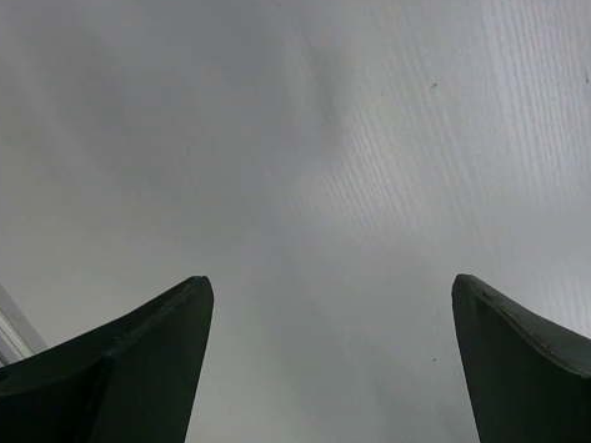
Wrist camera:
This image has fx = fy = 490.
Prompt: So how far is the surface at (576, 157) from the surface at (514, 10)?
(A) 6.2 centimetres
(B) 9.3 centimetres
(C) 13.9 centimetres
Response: B

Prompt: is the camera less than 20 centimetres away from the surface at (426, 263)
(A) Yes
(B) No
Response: B

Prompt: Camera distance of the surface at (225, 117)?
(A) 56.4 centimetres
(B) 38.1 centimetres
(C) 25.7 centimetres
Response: C

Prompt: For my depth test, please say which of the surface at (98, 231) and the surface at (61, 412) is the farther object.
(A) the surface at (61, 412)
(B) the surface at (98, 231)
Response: B

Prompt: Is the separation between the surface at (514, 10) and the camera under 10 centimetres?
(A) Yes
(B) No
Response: B

